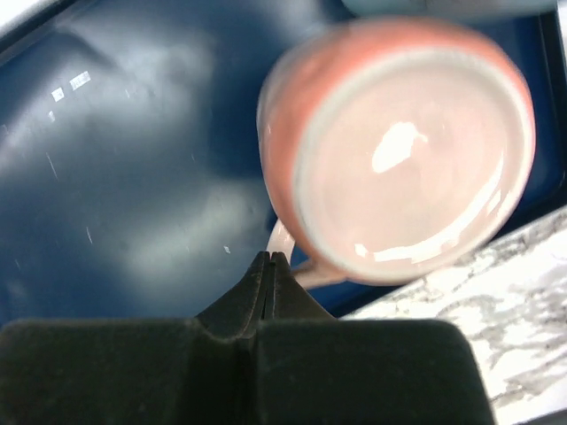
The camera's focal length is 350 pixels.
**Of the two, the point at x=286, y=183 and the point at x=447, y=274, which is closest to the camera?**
The point at x=286, y=183, I think.

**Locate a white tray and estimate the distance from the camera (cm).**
I don't see any white tray in this image.

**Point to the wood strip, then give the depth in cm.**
I can't find the wood strip in this picture.

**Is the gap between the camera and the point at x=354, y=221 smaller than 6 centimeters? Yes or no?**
no

